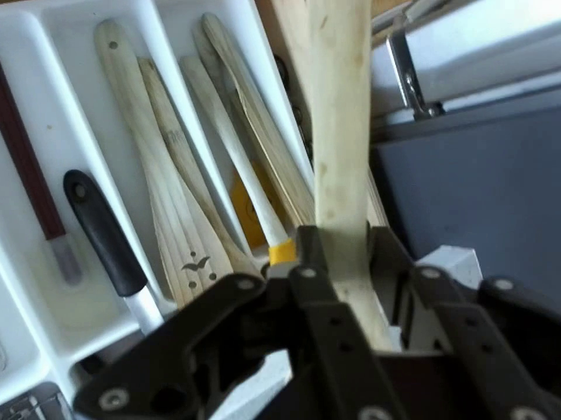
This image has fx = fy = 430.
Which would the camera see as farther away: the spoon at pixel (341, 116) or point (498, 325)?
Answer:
It would be the spoon at pixel (341, 116).
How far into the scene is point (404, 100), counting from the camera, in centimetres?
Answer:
It's 41.9 centimetres away.
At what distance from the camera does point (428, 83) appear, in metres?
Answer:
The camera is 0.394 metres from point (428, 83).
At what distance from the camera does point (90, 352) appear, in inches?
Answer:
Maybe 13.7 inches.
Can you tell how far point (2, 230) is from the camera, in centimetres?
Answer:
32.9 centimetres from the camera.
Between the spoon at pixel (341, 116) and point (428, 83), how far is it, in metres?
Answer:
It comes to 0.272 metres.
